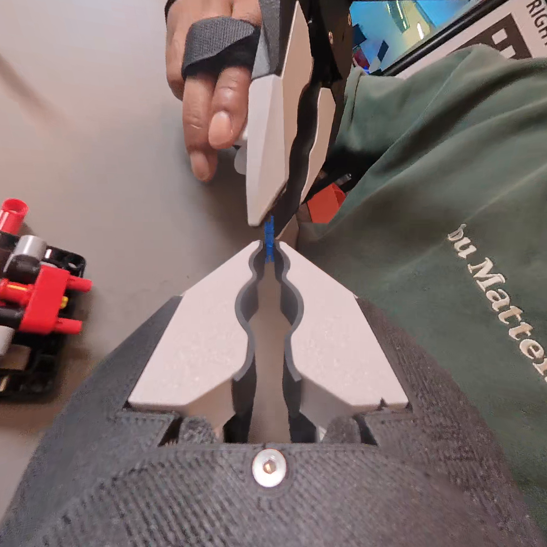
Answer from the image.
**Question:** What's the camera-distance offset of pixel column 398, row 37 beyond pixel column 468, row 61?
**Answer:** 4279mm.

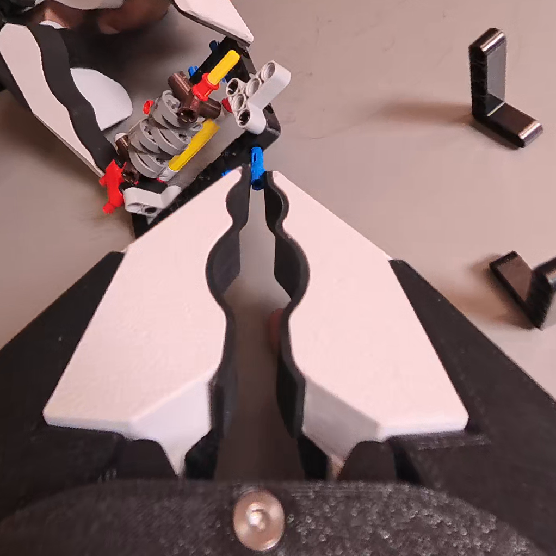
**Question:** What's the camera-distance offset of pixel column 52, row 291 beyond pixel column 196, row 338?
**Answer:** 143mm.

